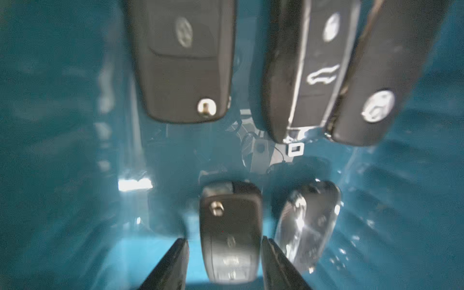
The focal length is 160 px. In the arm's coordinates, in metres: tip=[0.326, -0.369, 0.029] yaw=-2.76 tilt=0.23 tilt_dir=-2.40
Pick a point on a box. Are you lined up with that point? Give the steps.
Box: at (135, 184)
Spot straight below the gripper: (225, 243)
Gap right in the image ≈ -0.044 m
Gap up in the image ≈ 0.039 m
Image right, in the arm's axes = (cos(yaw), sin(yaw)) = (cos(-2.76), sin(-2.76)) = (-0.928, -0.372)
Image up, in the arm's axes = (-sin(yaw), cos(yaw)) = (0.372, -0.928)
Move = gap right × image right + gap up × image up = -0.044 × (-0.928, -0.372) + 0.039 × (0.372, -0.928) = (0.055, -0.020) m
Target = tip + move = (0.326, -0.369) + (0.055, -0.020) = (0.381, -0.389) m
Length of the move = √(0.055² + (-0.020)²) = 0.059 m
Lined up (within 0.02 m)? 0.059 ≥ 0.02, so no
